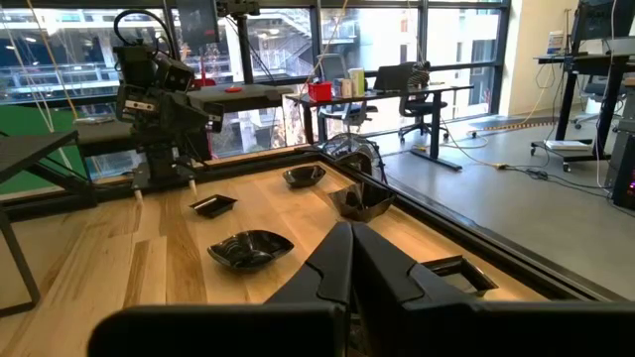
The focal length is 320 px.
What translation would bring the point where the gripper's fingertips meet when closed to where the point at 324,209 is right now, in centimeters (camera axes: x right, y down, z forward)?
(-0.7, 3.4, 45.0)

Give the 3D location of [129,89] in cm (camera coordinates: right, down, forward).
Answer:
(-29.0, -13.4, 47.7)

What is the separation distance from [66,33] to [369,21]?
3.071 meters

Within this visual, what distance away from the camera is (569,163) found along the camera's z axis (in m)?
3.136

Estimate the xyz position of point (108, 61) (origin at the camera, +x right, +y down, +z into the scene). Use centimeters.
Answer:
(-206.5, -113.1, 306.1)

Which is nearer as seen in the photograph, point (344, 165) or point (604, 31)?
point (344, 165)

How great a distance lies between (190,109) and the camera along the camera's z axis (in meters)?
0.500

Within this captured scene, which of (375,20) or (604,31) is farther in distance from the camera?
(375,20)

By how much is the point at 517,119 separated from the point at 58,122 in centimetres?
543.2

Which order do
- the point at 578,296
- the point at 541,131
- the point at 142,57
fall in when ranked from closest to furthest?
the point at 578,296 < the point at 142,57 < the point at 541,131

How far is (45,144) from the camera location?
46.4 cm

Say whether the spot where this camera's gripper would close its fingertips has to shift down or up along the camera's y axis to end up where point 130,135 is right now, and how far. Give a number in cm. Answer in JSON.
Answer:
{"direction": "up", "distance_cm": 10.6}

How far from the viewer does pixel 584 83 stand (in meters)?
3.581

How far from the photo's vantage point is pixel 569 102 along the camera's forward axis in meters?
3.176

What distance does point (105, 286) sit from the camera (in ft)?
1.287

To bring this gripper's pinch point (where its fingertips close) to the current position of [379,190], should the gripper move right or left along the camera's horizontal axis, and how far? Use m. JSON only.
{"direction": "right", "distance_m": 0.092}

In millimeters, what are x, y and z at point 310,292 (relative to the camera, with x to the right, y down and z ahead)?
(-2, 21, 61)

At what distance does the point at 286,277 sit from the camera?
0.390m

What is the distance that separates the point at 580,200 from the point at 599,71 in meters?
1.230

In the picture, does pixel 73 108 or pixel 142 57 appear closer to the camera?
pixel 142 57

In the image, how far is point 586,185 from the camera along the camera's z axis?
267.9 cm

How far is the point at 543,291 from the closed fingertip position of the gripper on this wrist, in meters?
0.330

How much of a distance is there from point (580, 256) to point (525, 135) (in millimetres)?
2822

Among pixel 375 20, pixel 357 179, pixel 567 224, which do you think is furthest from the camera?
pixel 375 20

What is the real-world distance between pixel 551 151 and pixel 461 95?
160.5 cm

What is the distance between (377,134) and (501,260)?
3.745 m

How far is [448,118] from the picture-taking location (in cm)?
454.4
